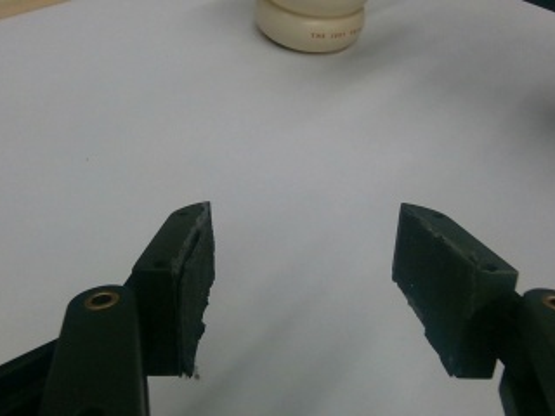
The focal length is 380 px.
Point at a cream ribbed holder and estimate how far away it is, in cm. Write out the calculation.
Pixel: (314, 26)
Endpoints: (257, 26), (361, 26)
Apparent size = 361 - 257 = 104 px
True size ~ 9.2 cm
Depth = focal length * true size / apparent size = 380 * 9.2 / 104 = 33.6 cm
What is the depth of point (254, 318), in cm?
18.7
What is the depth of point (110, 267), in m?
0.195
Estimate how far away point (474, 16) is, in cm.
41.4
